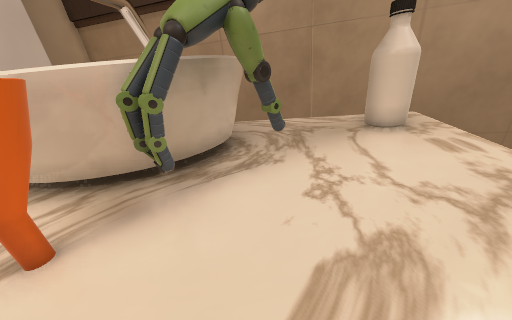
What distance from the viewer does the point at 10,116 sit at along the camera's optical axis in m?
0.11

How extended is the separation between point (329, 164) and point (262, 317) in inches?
7.29

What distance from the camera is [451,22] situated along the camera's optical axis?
2.661ft

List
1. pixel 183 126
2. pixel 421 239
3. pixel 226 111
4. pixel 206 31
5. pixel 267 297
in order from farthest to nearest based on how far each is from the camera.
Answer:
pixel 226 111, pixel 183 126, pixel 206 31, pixel 421 239, pixel 267 297

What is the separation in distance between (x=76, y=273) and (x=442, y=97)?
4.363ft

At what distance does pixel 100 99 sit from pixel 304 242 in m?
0.23

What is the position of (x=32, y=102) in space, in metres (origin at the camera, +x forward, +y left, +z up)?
(0.184, 0.210, 0.054)

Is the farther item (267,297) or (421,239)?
(421,239)

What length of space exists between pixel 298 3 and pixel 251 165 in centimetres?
96.5

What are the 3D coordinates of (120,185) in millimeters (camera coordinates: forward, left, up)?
(252, 174, -33)

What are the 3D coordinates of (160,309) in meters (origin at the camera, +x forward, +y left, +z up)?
(0.109, 0.053, -0.083)

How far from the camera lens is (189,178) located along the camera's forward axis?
250 mm

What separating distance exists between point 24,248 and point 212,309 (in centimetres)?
14.3

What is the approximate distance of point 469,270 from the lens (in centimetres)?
11.1

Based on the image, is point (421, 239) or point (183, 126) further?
point (183, 126)

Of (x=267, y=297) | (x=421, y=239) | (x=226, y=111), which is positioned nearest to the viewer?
(x=267, y=297)

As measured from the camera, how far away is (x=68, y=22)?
1094mm

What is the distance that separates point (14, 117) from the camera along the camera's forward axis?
11.5 centimetres

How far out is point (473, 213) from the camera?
0.487ft

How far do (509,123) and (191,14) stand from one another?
1.45 metres

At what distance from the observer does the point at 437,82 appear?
0.91 m

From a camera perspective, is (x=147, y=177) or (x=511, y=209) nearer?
(x=511, y=209)

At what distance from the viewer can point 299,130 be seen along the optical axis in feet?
1.28
